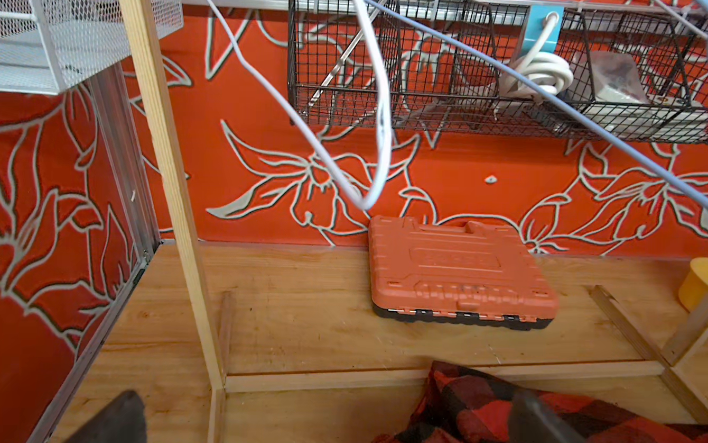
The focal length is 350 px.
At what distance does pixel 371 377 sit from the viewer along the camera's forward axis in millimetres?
456

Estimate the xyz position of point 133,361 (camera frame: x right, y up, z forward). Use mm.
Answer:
(-287, -169, 447)

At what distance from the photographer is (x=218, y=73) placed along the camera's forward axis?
51.2 centimetres

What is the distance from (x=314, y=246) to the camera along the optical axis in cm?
68.2

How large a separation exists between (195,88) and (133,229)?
26.9 centimetres

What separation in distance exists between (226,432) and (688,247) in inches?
36.11

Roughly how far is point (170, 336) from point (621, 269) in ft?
2.588

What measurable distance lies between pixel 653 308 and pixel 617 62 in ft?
1.311

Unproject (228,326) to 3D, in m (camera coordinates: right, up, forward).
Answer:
(-0.181, -0.139, 0.502)

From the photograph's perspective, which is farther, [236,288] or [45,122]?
[236,288]

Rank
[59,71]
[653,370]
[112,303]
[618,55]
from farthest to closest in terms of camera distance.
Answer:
[112,303] > [653,370] > [618,55] > [59,71]

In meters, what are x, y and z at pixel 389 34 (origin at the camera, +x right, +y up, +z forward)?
(0.048, 0.246, 0.494)

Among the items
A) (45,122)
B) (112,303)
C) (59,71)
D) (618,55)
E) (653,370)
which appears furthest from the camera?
(112,303)

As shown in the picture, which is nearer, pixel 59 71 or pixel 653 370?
pixel 59 71

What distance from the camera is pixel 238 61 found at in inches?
19.88

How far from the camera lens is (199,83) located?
51.7 cm

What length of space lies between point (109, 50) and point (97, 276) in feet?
1.263

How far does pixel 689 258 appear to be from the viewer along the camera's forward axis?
790 mm

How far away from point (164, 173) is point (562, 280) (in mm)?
664

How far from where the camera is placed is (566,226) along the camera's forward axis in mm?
722

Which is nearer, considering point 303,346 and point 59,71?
point 59,71

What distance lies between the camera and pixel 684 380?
49.9 centimetres

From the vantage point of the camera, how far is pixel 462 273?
0.559 meters
